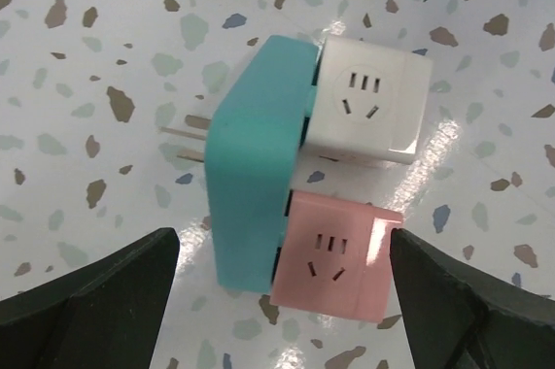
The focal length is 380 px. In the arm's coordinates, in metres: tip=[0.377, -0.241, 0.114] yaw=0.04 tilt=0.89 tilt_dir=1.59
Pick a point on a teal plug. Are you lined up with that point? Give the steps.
Teal plug: at (257, 125)
Spot straight below the gripper: (283, 230)
Gap right in the image ≈ -0.010 m
Gap up in the image ≈ 0.041 m
Image right, in the arm's axes = (cos(yaw), sin(yaw)) = (cos(0.04), sin(0.04)) = (0.999, 0.040)
Image up, in the arm's axes = (-sin(yaw), cos(yaw)) = (-0.040, 0.999)
Move = gap right × image right + gap up × image up = -0.010 × (0.999, 0.040) + 0.041 × (-0.040, 0.999) = (-0.012, 0.041) m
Target = tip + move = (0.377, -0.241) + (-0.012, 0.041) = (0.365, -0.200) m
Distance to move = √((-0.012)² + 0.041²) = 0.043 m
Lined up (within 0.02 m)? 0.043 ≥ 0.02, so no
